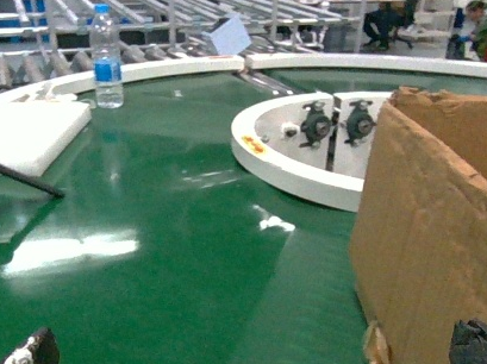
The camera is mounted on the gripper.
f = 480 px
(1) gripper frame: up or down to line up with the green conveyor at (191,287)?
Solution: In the tool frame, the vertical direction toward the green conveyor at (191,287) is down.
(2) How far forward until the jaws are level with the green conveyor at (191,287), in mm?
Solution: Approx. 329 mm.
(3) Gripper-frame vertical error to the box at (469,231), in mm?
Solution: The up/down move of the end effector in its own frame that lines it up with the box at (469,231) is 56 mm down.
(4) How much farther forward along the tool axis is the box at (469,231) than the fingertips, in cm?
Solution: Estimated 14.1 cm.
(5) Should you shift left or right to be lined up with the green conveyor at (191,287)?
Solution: Left, that's it.
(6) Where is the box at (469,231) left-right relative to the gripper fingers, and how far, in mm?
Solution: Roughly 123 mm to the right for the box at (469,231).
